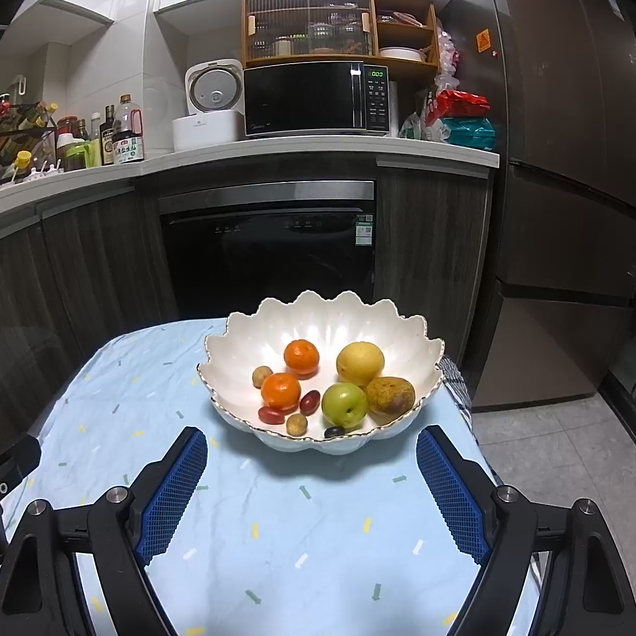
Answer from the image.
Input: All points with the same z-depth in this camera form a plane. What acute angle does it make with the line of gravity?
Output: roughly 28°
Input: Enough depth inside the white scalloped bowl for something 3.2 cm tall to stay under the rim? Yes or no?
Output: yes
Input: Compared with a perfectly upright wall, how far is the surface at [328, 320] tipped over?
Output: roughly 38°
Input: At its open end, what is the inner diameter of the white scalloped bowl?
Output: roughly 27.3 cm
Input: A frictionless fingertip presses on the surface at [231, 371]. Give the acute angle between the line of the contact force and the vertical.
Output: roughly 50°
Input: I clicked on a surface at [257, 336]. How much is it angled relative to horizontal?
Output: roughly 53°
